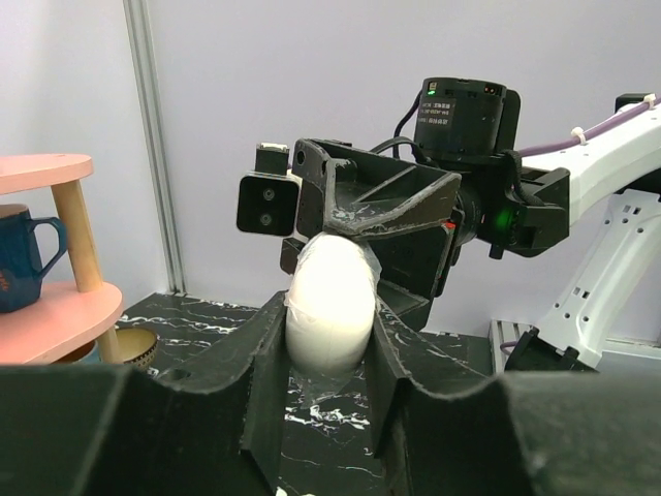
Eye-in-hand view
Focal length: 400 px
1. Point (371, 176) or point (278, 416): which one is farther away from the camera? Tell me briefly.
Farther: point (371, 176)
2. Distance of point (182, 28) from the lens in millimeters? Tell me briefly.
Estimated at 787 millimeters.
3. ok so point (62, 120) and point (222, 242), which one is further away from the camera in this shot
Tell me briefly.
Point (222, 242) is more distant.
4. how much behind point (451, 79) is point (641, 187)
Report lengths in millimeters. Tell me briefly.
Close to 169 millimeters.
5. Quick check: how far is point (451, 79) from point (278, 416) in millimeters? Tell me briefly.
Around 232 millimeters, point to point.
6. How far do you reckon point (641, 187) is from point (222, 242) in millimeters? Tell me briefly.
Approximately 769 millimeters.
